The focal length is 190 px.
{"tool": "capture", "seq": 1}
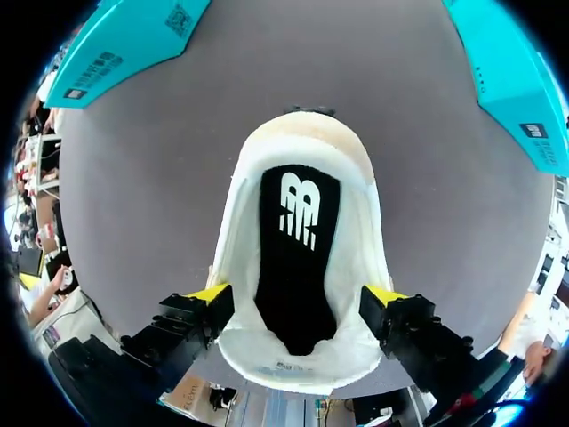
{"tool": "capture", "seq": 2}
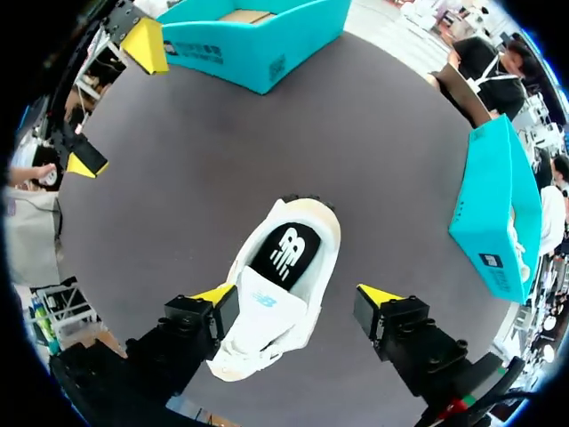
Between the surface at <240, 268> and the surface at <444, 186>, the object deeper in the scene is the surface at <444, 186>.
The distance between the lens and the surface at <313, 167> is 260 mm.
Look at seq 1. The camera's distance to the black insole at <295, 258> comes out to 147 mm.
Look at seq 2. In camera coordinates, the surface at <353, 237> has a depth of 259 mm.
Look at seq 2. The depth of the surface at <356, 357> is 250 mm.
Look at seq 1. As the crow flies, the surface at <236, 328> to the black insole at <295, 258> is 71 mm.
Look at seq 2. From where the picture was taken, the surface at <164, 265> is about 240 mm away.
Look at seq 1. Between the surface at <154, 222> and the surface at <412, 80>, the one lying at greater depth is the surface at <154, 222>.
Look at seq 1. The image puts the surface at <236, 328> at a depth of 108 mm.
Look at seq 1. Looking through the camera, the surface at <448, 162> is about 159 mm away.
